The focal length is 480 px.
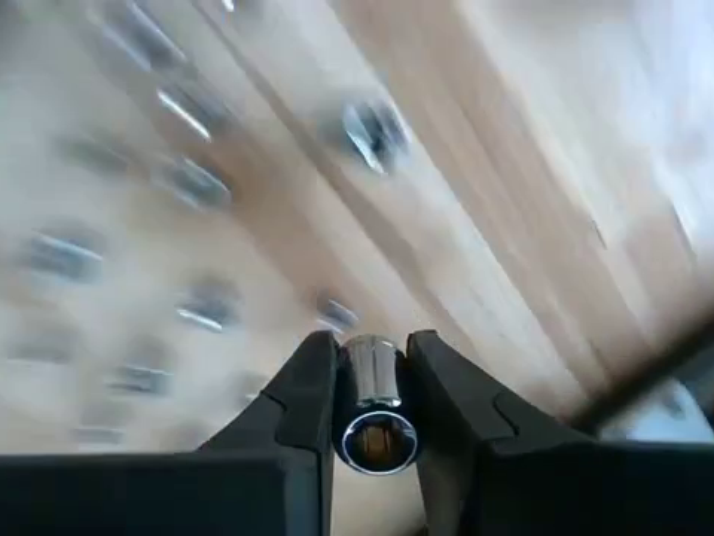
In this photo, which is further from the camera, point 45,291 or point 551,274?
point 551,274

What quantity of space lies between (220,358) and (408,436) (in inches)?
6.75

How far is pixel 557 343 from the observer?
27.1cm

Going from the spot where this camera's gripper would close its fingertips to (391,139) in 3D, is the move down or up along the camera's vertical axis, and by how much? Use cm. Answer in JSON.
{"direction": "up", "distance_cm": 7.8}

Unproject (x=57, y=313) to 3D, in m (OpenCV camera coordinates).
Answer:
(-0.139, 0.021, 0.213)

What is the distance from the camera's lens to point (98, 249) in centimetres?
21.0

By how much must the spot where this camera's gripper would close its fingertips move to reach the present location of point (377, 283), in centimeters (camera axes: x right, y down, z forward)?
(0.6, -1.1, 13.1)

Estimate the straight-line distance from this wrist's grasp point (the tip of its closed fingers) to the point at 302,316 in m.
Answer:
0.131

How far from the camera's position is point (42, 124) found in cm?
19.2

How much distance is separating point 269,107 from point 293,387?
0.531 ft

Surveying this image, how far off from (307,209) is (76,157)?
10.2 centimetres

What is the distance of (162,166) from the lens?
0.676ft

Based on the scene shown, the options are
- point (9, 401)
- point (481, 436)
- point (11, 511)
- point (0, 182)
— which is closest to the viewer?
point (11, 511)

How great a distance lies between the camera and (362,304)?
242 mm

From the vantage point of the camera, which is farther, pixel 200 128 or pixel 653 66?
pixel 653 66

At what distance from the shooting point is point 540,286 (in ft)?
0.850

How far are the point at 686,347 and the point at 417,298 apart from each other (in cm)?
16.3

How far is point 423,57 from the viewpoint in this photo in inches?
8.50

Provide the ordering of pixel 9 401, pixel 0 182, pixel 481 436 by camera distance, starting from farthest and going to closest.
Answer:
1. pixel 9 401
2. pixel 0 182
3. pixel 481 436

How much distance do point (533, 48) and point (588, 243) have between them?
10.1 cm

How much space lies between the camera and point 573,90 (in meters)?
0.234

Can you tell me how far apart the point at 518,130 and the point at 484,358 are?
0.387ft

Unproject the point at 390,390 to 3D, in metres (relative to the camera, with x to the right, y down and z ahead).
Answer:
(0.006, 0.021, 0.084)

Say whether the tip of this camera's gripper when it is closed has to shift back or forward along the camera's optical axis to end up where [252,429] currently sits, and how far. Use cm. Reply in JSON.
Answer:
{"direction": "back", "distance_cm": 4.7}

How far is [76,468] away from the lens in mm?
34

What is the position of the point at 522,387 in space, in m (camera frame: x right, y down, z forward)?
(0.092, 0.067, 0.275)
